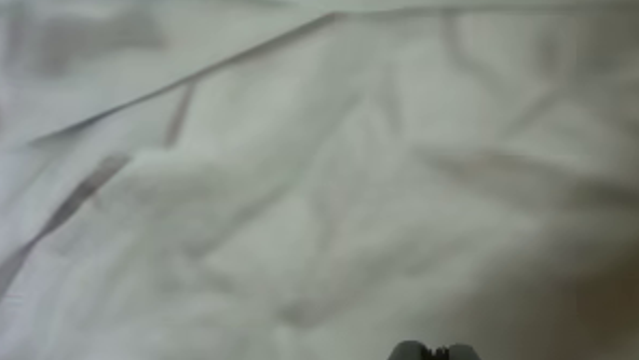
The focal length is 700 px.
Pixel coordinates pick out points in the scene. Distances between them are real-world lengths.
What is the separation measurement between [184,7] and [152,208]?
2.60 inches

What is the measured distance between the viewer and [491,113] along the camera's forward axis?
0.576 ft

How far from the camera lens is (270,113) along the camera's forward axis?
0.693 ft

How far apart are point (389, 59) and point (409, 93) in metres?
0.01

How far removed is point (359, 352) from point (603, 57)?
108 millimetres

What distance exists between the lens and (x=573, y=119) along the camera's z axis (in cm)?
16.6

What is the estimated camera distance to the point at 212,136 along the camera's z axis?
223mm

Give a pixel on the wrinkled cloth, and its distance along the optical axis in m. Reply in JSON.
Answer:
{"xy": [398, 65], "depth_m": 0.188}

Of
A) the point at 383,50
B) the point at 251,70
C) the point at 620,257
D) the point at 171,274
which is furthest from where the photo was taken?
the point at 171,274

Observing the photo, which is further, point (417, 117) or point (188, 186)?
point (188, 186)

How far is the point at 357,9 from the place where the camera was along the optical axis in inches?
7.61

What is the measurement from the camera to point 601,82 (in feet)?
0.54

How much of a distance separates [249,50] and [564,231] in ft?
0.35

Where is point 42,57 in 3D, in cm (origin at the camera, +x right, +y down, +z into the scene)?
(-9.2, -4.2, 25.0)

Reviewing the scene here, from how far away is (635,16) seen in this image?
15.6 centimetres

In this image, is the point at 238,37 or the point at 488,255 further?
the point at 238,37

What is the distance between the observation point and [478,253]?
0.604ft

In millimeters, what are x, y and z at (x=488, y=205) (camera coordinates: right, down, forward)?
(45, 7, 181)
